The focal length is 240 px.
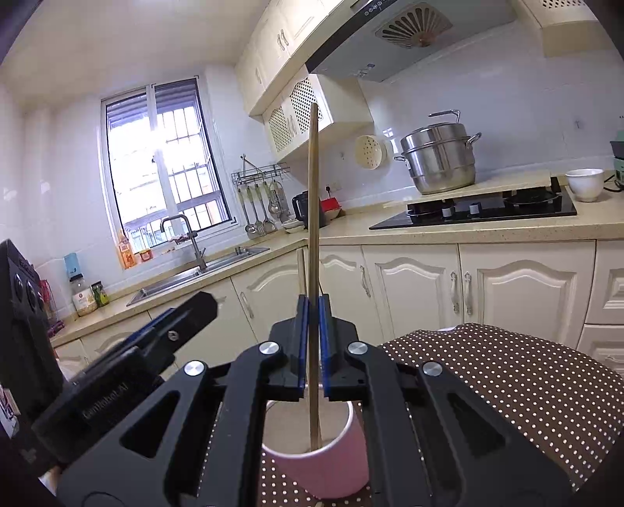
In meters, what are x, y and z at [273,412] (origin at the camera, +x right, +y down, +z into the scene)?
(-0.034, 0.145, 0.163)

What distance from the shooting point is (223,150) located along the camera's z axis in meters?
1.572

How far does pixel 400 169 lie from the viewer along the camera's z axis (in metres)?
1.265

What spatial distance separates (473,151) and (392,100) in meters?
0.528

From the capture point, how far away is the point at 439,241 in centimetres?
60.7

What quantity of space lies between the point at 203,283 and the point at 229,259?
0.394 meters

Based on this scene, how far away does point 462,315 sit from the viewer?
60.1 centimetres

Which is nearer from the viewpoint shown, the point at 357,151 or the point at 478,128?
the point at 478,128

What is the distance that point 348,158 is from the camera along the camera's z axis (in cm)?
156.5

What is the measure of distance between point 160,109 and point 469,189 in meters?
2.048

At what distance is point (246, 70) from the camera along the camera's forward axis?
1428 mm

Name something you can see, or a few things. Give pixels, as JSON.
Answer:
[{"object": "brown dotted cloth", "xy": [527, 382]}]

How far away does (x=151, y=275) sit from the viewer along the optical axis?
1.282 metres

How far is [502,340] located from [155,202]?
1.854 m

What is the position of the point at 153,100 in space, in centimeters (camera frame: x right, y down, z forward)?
(-124.0, -108.6, 131.3)

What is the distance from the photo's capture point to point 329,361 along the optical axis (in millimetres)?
73

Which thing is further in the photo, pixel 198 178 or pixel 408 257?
pixel 198 178

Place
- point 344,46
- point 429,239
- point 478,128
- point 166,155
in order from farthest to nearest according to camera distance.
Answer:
1. point 166,155
2. point 478,128
3. point 344,46
4. point 429,239
